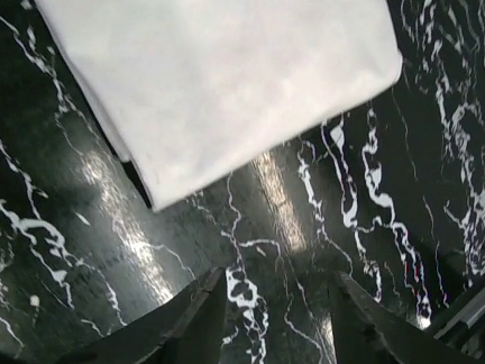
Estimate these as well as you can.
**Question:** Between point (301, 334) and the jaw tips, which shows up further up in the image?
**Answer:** the jaw tips

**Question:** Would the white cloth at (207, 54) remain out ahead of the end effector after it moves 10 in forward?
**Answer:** no

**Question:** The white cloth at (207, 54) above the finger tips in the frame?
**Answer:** yes

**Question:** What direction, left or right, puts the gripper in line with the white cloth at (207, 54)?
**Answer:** left

